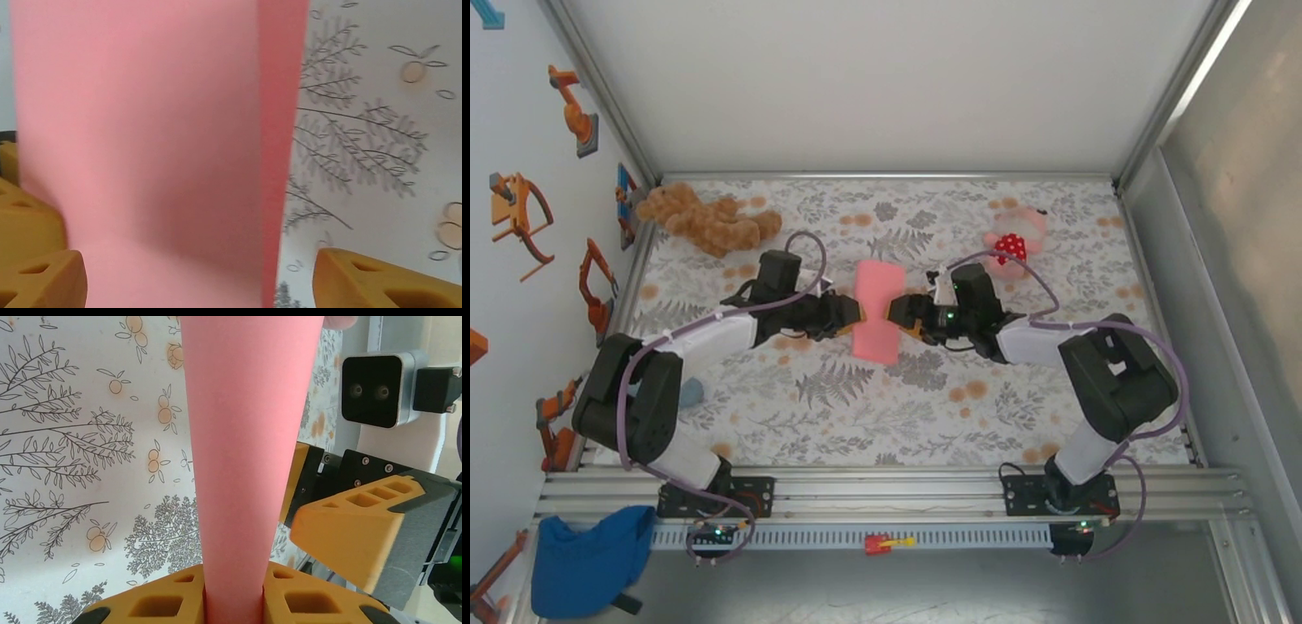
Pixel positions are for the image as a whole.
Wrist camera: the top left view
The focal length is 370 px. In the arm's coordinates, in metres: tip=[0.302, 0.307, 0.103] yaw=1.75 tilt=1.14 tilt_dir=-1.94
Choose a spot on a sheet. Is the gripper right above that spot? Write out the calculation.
Sheet: pixel (142, 96)
Where the gripper would land: (200, 267)
Gap right in the picture ≈ -0.004 m
Gap up in the picture ≈ 0.043 m
Picture right, in the arm's axes = (cos(yaw), sin(yaw)) = (cos(1.75), sin(1.75)) = (-0.178, 0.984)
Picture up, in the arm's axes = (-sin(yaw), cos(yaw)) = (-0.984, -0.178)
Move = gap right * picture right + gap up * picture up = -0.004 * (-0.178, 0.984) + 0.043 * (-0.984, -0.178) = (-0.042, -0.012) m
Goal = tip + move = (0.302, 0.307) + (-0.042, -0.012) = (0.260, 0.295) m
Distance to move = sqrt((-0.042)^2 + (-0.012)^2) = 0.044 m
Lined up (within 0.02 m)? 0.044 >= 0.02, so no
